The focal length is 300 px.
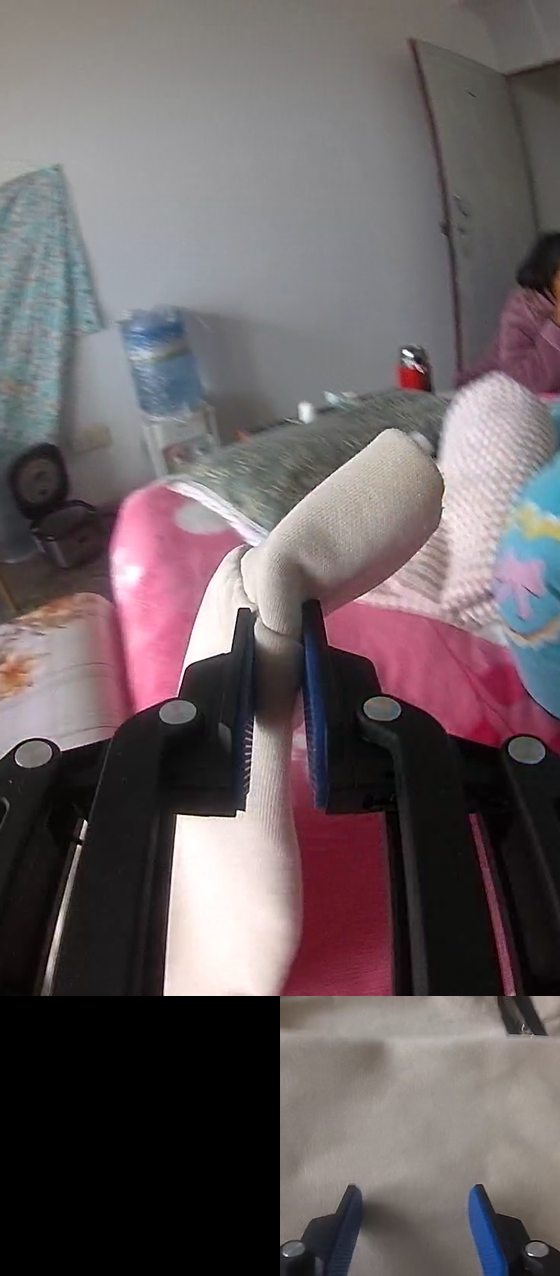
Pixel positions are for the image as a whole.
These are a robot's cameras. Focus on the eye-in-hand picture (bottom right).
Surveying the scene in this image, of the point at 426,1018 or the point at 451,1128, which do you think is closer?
the point at 451,1128

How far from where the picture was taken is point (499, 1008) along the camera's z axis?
204 millimetres

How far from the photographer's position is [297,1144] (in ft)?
0.412

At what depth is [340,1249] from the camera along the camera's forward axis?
0.085 m

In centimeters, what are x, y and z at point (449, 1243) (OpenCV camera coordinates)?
(1.1, 4.2, 11.2)

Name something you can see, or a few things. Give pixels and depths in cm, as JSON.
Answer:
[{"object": "large cream zip-neck sweatshirt", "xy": [425, 1101], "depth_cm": 14.8}]

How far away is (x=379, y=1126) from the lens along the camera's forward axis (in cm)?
13.8

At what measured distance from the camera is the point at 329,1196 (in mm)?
117

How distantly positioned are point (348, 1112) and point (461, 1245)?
0.256ft

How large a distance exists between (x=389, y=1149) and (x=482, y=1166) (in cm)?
4.2

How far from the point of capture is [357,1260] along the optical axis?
0.106 meters

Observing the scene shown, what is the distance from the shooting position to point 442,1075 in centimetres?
15.7

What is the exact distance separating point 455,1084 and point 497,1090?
0.023m

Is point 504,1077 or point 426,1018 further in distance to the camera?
point 426,1018

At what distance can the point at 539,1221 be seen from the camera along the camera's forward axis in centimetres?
12.1

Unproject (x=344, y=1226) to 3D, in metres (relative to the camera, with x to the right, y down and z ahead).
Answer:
(-0.024, 0.029, 0.092)

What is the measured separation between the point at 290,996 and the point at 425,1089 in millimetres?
123

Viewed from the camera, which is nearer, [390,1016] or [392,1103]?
[392,1103]
